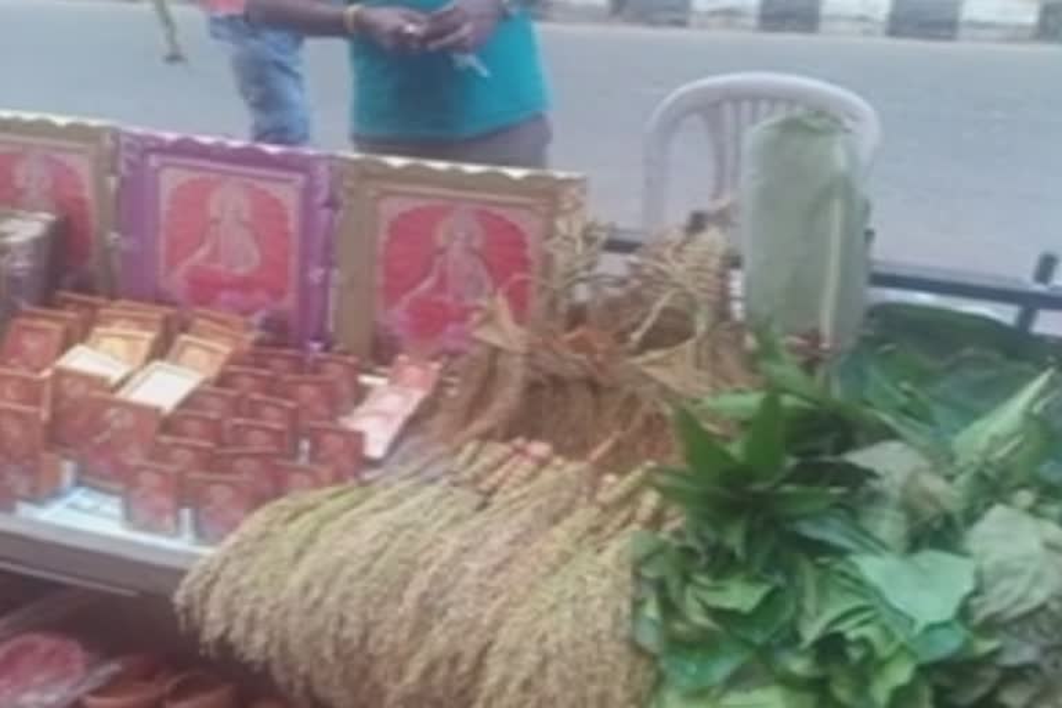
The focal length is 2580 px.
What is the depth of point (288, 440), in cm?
314.5
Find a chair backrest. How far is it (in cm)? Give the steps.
Position in the image: (733, 123)
Opposite edges: (645, 159), (858, 96)
Apparent size = sqrt((858 - 645)**2 + (159 - 96)**2) = 222 px
Physical size ~ 38.4 cm
Depth = focal length * physical size / apparent size = 2580 * 38.4 / 222 = 446.3 cm
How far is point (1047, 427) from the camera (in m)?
2.860
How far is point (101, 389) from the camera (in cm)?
322.9
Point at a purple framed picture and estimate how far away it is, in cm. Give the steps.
Position in the image: (227, 228)
Opposite edges: (119, 173), (329, 284)
Apparent size = sqrt((329 - 119)**2 + (284 - 173)**2) = 238 px
Physical size ~ 31.5 cm
Depth = focal length * physical size / apparent size = 2580 * 31.5 / 238 = 341.5 cm
